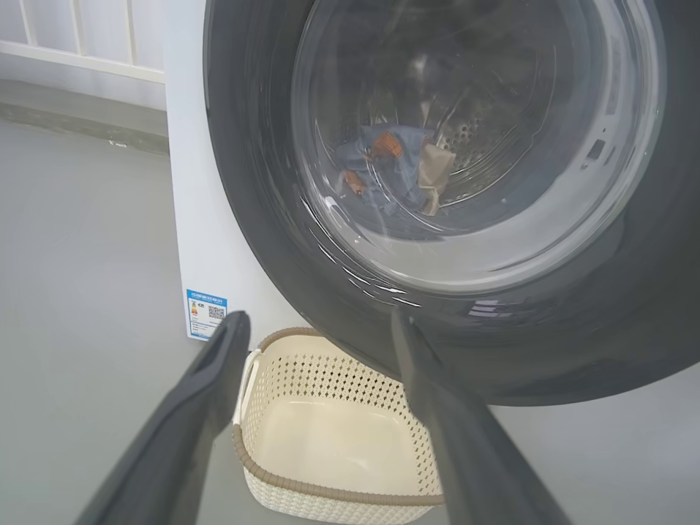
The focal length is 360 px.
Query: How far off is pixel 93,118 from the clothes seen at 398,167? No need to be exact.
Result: Approximately 96 cm.
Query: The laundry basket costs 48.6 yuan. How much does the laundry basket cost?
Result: 48.6 yuan
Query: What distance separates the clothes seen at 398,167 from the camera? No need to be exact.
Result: Approximately 46 cm.
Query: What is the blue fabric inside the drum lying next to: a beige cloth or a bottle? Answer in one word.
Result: Cloth
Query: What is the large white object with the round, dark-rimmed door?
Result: A washing machine
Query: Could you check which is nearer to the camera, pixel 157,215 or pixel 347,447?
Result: Pixel 347,447.
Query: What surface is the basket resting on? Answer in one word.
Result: Floor
